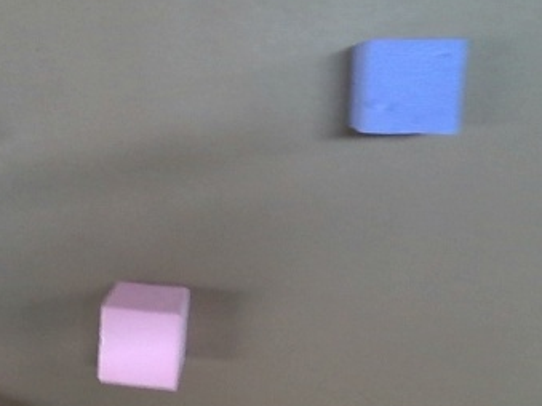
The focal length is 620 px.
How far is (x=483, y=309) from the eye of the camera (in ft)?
1.667

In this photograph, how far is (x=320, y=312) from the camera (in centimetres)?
50.7

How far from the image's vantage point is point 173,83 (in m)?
0.472

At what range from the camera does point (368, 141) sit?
0.483 m

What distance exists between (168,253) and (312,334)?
0.445ft

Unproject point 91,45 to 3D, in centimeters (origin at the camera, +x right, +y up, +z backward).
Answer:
(-13.6, 12.0, -46.6)

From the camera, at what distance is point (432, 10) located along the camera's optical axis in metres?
0.468

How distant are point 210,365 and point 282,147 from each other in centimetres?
19.1

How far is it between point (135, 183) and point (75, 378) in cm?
18.2

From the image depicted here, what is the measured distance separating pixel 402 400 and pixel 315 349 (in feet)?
0.279

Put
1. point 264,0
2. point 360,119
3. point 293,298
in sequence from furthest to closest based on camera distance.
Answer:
point 293,298 → point 264,0 → point 360,119

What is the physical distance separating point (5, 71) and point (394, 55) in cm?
28.8

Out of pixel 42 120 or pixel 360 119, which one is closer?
pixel 360 119

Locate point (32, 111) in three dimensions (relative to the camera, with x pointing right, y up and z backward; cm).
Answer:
(-18.7, 7.3, -47.3)

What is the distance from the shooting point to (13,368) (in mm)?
512

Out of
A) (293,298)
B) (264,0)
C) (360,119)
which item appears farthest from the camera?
(293,298)

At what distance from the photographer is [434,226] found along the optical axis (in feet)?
1.625

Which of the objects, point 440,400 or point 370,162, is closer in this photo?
point 370,162

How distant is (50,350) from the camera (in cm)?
51.0

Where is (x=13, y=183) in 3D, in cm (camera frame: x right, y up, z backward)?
(-20.8, 1.7, -48.3)

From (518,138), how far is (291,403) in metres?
0.273

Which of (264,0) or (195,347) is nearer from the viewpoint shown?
(264,0)

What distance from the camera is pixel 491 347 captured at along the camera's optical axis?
0.514m
